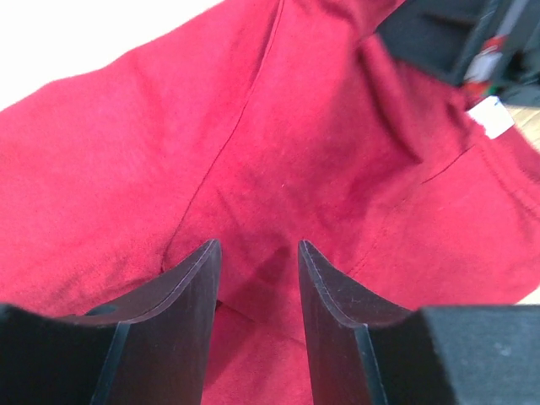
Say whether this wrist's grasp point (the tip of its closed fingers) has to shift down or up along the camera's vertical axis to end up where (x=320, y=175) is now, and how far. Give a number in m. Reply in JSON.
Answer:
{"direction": "up", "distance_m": 0.036}

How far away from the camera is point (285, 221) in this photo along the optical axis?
0.176 metres

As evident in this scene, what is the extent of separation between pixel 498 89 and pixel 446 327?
0.412 feet

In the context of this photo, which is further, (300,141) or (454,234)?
(454,234)

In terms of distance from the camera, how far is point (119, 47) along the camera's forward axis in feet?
0.543

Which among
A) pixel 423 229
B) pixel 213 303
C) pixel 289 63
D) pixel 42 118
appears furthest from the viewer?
pixel 423 229

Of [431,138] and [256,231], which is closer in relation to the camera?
[256,231]

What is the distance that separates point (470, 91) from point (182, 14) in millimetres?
147

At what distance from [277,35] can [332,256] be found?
0.120 m

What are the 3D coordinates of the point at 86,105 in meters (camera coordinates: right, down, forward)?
(-0.086, -0.046, 0.151)

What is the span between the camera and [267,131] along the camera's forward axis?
0.552 feet

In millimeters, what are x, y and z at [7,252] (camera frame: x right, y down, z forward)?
(-114, 20, 140)

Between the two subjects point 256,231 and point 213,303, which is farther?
point 256,231

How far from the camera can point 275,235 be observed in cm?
17.4

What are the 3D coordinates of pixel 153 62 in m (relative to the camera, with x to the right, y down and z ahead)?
(-0.060, -0.073, 0.166)

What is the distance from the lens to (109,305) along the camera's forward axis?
76 millimetres

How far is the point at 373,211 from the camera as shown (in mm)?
192

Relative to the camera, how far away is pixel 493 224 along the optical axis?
217 mm

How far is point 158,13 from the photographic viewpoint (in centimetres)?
17.2

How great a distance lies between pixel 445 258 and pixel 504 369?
7.85 inches

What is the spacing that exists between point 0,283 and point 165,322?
114 millimetres

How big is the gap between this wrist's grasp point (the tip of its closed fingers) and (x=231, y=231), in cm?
2.3

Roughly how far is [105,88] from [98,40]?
0.097 feet

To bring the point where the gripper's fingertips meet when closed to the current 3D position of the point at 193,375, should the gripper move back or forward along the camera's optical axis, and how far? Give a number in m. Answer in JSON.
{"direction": "back", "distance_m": 0.054}

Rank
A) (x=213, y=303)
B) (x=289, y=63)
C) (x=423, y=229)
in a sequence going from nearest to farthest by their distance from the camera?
(x=213, y=303)
(x=289, y=63)
(x=423, y=229)

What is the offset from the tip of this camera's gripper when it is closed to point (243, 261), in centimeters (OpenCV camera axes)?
(-0.8, 0.9, 1.9)

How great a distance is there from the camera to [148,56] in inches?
6.54
